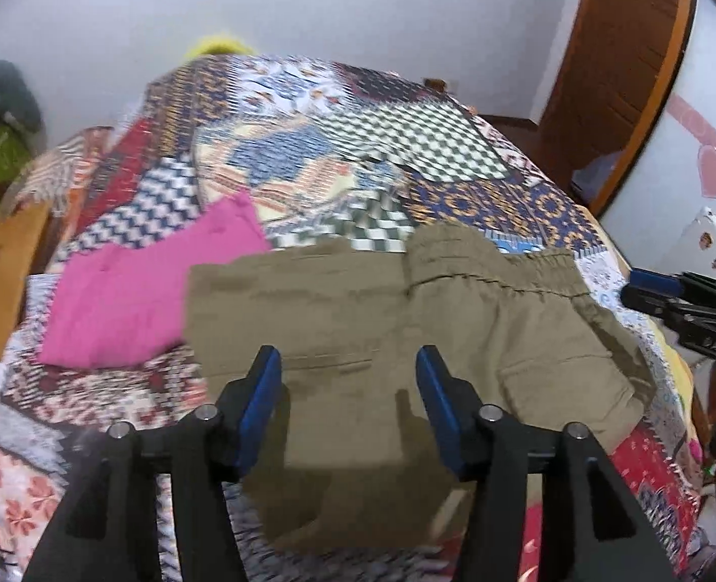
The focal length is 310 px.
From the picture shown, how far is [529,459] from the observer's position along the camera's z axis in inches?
2.52

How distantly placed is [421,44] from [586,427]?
5.668ft

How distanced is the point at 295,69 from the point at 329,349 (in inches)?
22.25

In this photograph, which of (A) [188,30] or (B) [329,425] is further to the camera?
(A) [188,30]

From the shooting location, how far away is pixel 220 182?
0.32 meters

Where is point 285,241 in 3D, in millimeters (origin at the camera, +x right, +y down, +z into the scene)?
(-67, -46, 279)

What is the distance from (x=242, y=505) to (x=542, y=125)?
2.50 metres

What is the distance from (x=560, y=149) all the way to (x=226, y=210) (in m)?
2.26

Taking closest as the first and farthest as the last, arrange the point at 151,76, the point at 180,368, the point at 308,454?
the point at 308,454
the point at 180,368
the point at 151,76

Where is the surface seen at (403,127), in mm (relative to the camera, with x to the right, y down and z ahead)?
(72, -247, 422)

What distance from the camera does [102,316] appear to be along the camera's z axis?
0.689ft

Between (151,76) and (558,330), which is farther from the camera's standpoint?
(151,76)

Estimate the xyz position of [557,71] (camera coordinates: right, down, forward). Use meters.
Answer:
(1.398, -1.477, 1.396)

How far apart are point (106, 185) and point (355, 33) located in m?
1.30

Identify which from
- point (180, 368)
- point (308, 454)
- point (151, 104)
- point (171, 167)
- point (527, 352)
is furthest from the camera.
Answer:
point (151, 104)

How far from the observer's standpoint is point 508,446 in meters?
0.06

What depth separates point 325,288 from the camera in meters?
0.20

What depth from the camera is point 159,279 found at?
0.25 meters

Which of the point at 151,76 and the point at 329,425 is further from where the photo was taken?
the point at 151,76

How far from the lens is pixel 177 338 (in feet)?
0.68

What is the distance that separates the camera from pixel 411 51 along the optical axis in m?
1.21

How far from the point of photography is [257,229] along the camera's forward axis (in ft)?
0.92

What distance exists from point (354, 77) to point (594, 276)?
0.53 metres
